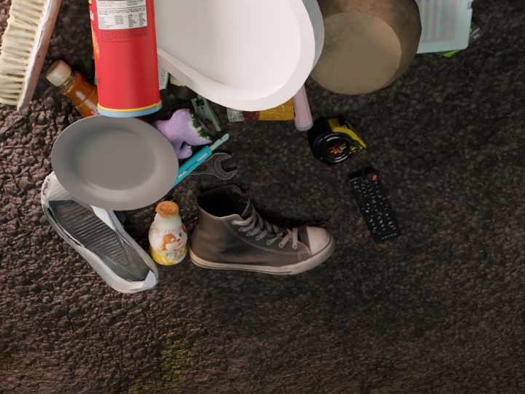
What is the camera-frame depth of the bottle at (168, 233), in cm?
107.4
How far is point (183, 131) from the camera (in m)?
0.946
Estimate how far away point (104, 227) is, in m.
1.029
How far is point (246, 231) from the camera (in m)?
1.009
